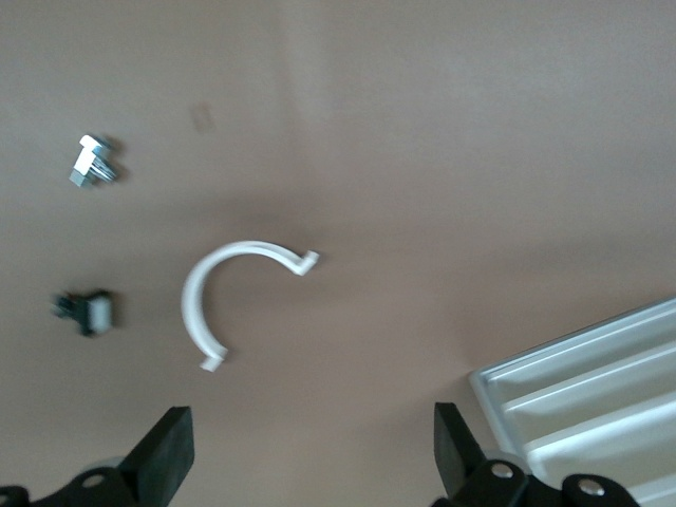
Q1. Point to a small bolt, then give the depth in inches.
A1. (x=93, y=161), 17.5 inches

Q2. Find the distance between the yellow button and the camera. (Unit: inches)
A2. Yellow button not visible

